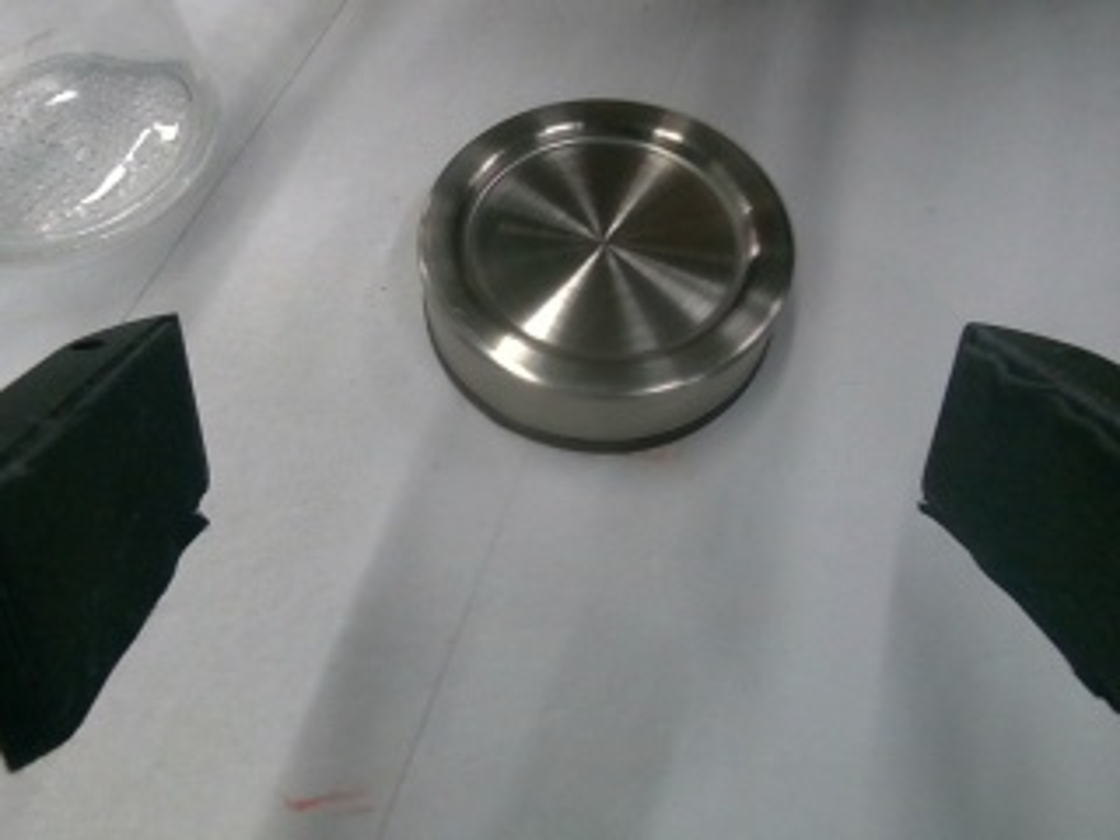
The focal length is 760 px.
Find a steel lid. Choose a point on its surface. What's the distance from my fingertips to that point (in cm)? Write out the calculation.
Where the fingertips would meet: at (551, 387), depth ≈ 10.8 cm
Steel lid: at (607, 229), depth ≈ 14.9 cm
Forward = object depth - fingertip depth = 14.9 - 10.8 = 4.1 cm
Right of the fingertips ≈ 1.3 cm
Down from the fingertips ≈ -3.3 cm
Total distance = √(forward² + right² + down²) = √(4.1² + 1.3² + (-3.3)²) = 5.4 cm
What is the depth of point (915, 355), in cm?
15.7
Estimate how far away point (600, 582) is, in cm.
13.8
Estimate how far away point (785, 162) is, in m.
0.180
